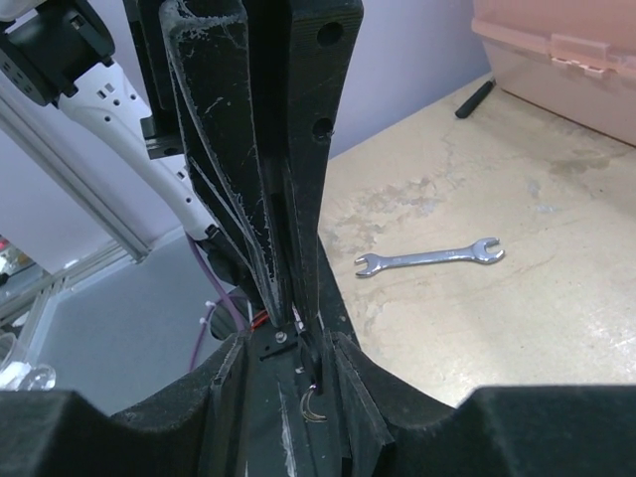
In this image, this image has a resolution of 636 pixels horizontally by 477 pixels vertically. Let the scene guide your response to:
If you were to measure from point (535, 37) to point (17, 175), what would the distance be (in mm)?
868

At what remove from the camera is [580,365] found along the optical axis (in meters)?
0.365

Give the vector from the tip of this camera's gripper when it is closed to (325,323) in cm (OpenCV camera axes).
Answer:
(1.8, 7.3, 36.6)

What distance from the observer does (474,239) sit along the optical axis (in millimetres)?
503

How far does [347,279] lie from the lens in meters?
0.547

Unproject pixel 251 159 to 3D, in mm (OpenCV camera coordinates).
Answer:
(-22, -26, 141)

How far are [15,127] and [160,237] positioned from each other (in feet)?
0.964

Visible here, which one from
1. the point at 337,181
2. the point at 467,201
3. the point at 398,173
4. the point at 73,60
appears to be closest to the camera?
the point at 73,60

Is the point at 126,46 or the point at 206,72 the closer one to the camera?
the point at 206,72

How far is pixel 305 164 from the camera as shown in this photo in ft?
0.489

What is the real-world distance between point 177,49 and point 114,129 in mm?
343

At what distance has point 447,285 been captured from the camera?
47.6 cm

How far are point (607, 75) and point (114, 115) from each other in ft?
1.597

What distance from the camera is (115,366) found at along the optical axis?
0.615 meters

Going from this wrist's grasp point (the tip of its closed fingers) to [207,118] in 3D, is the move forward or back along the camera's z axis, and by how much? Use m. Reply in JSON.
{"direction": "back", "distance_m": 0.019}

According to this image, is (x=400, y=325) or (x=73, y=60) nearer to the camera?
(x=73, y=60)

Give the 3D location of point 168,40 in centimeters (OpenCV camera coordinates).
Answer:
(-3.9, -5.1, 10.9)

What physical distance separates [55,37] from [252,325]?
0.370 m

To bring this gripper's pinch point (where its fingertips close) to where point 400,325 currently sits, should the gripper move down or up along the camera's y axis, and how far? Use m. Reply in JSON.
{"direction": "down", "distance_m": 0.065}

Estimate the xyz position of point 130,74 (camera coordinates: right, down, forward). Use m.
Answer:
(-0.283, -0.248, 0.636)

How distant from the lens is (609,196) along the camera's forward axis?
1.530ft

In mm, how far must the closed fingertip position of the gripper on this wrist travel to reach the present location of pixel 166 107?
94

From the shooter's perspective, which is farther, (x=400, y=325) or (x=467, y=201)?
(x=467, y=201)

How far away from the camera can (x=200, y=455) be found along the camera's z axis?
65 millimetres

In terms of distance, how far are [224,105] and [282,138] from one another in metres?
0.024

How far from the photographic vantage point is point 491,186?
1.805ft

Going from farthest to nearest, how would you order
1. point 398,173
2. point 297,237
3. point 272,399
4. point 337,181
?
point 337,181 > point 398,173 > point 272,399 > point 297,237
